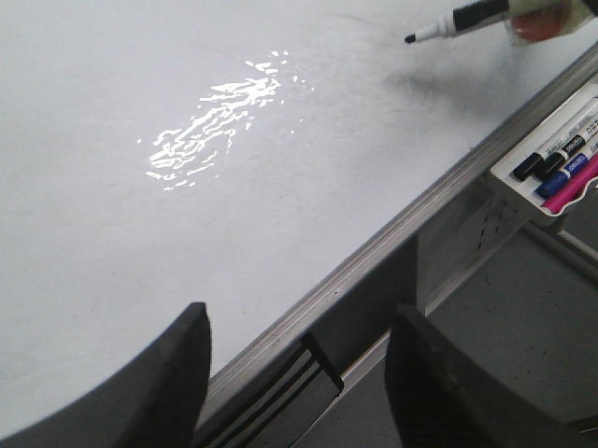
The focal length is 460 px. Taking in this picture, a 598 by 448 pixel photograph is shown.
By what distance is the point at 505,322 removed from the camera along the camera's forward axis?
1.060 metres

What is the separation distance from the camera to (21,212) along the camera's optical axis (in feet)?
0.772

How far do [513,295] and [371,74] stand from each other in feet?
3.135

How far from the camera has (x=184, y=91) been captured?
0.258 meters

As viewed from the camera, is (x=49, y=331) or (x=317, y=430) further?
(x=317, y=430)

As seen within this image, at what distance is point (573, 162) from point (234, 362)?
40.6 cm

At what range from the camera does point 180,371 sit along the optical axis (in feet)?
0.285

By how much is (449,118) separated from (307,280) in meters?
0.154

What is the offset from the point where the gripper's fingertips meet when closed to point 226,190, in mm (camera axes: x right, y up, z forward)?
(-43, 42, 159)

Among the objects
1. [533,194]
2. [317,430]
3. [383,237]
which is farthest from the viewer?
[317,430]

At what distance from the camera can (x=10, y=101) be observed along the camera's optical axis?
227 millimetres

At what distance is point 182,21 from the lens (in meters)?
0.252

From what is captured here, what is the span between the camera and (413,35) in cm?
27.4

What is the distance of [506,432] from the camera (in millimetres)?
65

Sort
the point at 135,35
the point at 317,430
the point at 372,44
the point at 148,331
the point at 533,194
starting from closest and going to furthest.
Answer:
the point at 135,35 → the point at 148,331 → the point at 372,44 → the point at 533,194 → the point at 317,430

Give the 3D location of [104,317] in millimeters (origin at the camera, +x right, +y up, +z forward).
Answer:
(-109, -62, 258)

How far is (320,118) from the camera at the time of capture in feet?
0.967

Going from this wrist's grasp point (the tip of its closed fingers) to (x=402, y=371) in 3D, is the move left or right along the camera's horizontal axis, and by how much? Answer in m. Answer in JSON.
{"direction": "right", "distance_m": 0.022}

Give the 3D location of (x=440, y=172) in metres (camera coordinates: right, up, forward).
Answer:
(0.102, 0.024, 0.334)

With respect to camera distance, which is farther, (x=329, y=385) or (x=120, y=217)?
(x=329, y=385)

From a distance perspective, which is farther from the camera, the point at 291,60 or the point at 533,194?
the point at 533,194

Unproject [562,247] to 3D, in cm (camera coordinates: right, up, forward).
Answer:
(63.9, -10.3, 112.9)

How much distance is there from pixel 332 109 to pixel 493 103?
0.131 meters

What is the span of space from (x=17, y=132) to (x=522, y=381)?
1.061 metres

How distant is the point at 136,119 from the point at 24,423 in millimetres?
175

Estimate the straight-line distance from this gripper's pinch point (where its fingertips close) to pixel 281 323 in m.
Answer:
0.192

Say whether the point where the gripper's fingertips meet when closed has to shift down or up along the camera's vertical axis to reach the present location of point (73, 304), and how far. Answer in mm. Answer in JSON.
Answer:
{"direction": "down", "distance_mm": 21}
